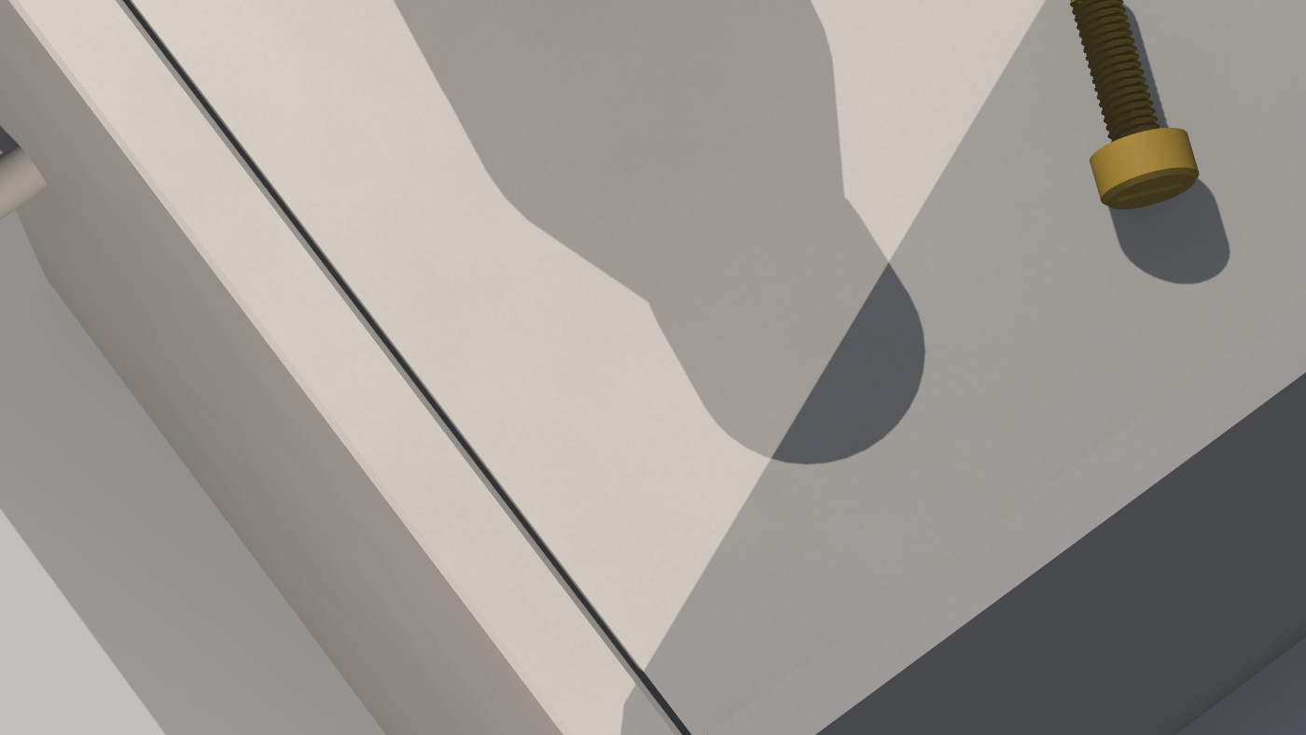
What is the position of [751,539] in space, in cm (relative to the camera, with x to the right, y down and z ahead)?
(1.5, 2.6, 72.1)

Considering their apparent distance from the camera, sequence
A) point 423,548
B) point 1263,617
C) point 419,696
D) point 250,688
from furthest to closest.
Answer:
point 250,688
point 1263,617
point 419,696
point 423,548

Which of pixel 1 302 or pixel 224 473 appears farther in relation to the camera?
pixel 1 302

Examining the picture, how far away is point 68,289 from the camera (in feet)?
3.306

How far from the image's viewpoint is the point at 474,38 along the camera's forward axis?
0.743 meters

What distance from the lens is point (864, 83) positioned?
29.17 inches

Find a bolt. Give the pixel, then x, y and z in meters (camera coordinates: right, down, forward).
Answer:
(1128, 113), at (0.071, -0.038, 0.727)

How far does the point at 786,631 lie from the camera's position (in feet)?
2.354

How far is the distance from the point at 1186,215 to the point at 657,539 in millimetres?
94

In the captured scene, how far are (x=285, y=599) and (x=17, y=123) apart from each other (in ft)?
0.596

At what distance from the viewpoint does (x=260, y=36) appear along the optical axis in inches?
29.29

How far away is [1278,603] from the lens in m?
0.942

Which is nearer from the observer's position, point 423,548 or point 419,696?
point 423,548

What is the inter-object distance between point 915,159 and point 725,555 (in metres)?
0.068

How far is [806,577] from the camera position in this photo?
72.0 cm

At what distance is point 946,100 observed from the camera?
2.428 feet

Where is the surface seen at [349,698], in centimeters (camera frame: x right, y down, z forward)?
(-6.4, 6.9, 102.0)
